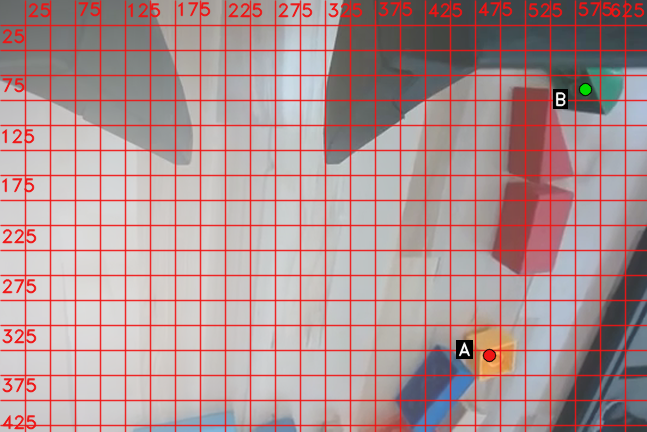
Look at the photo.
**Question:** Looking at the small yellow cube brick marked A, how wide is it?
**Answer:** 4.1 cm

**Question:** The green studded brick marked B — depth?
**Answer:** 23.7 cm

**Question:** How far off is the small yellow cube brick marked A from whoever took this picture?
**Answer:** 31.3 cm

